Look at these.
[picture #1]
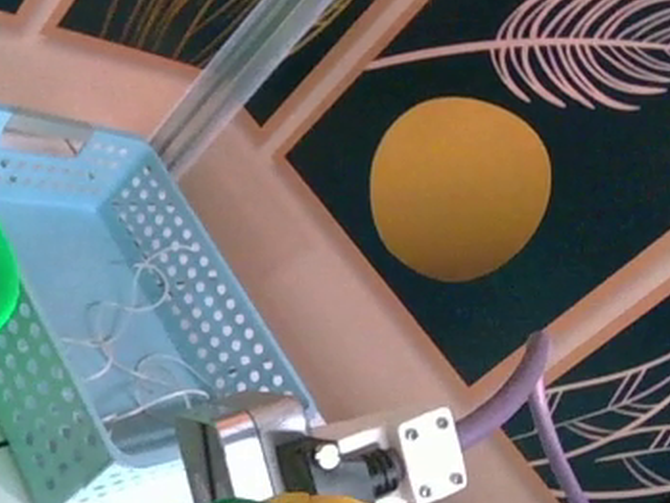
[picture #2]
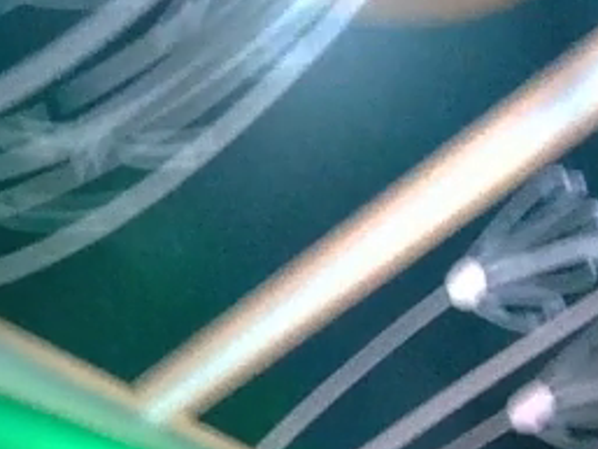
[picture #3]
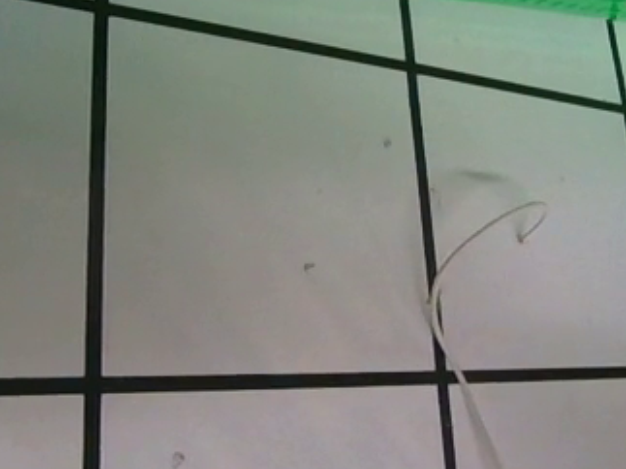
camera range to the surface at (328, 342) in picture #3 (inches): 8.3
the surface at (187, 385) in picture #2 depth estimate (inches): 19.7
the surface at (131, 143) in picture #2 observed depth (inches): 15.2
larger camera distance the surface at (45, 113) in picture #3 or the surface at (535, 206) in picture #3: surface at (535, 206) in picture #3
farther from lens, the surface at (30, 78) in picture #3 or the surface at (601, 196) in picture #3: surface at (601, 196) in picture #3
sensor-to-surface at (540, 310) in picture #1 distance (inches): 27.9
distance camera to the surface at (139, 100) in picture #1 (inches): 30.9
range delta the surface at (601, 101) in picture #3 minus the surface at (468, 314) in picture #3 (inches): 2.1
